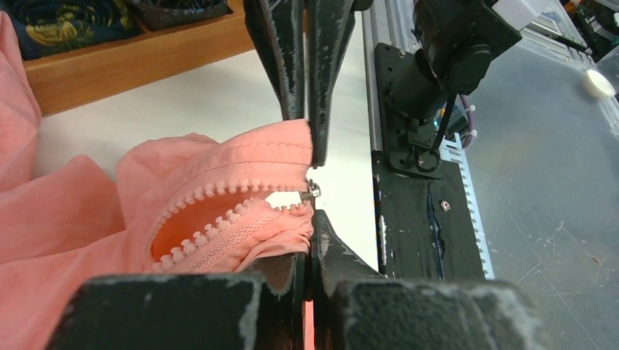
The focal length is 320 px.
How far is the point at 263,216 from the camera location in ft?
0.317

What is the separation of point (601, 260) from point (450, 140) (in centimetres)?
23.5

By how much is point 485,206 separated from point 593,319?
0.157 metres

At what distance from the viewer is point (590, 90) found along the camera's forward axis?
602mm

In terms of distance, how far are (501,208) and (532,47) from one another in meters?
0.441

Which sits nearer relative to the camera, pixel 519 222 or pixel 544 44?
pixel 519 222

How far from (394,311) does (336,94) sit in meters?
0.348

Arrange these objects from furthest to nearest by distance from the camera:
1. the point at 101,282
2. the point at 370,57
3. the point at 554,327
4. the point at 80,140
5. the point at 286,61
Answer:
the point at 370,57, the point at 554,327, the point at 80,140, the point at 286,61, the point at 101,282

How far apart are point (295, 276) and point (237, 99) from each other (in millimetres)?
263

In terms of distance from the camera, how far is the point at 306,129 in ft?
0.375

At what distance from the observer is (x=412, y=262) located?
0.290m

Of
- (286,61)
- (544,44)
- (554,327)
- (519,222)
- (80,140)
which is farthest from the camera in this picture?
(544,44)

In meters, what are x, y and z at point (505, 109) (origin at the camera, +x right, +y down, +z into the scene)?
(0.287, -0.101, 0.471)

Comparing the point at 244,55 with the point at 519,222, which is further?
the point at 519,222

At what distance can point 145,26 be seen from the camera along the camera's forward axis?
0.246 metres

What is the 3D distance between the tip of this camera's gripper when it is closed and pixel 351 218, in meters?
0.147

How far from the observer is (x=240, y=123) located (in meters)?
0.296

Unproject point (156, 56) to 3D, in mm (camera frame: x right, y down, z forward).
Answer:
(-131, -99, 260)

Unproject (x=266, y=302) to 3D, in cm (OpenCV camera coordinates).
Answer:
(-0.6, 1.5, 3.8)

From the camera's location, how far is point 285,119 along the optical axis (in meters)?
0.114

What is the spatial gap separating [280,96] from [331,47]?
28 mm

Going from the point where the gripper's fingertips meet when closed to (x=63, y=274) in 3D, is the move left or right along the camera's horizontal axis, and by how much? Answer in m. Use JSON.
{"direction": "left", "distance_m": 0.124}

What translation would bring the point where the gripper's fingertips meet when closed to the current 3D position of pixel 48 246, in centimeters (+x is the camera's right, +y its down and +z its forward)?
(-14.0, 1.9, 1.7)

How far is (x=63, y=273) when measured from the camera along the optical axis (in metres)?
0.157

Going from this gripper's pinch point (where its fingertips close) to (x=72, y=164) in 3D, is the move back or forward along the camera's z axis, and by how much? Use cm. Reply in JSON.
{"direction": "forward", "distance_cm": 2.7}

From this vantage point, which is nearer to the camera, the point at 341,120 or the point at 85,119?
the point at 85,119

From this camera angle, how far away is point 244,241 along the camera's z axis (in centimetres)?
9.3
